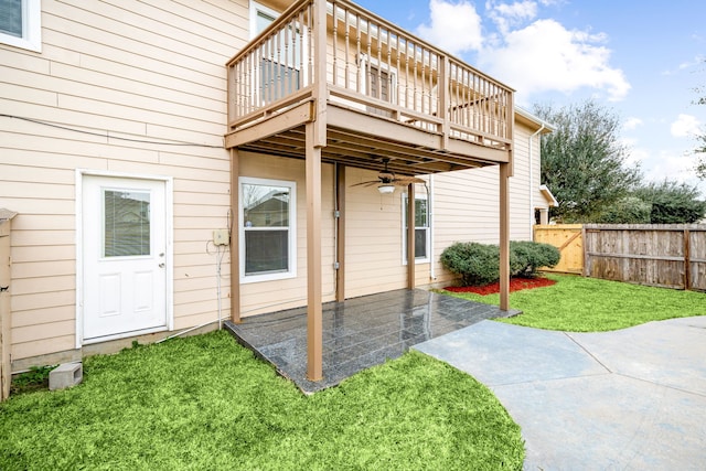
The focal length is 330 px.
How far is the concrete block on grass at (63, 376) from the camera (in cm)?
307.8
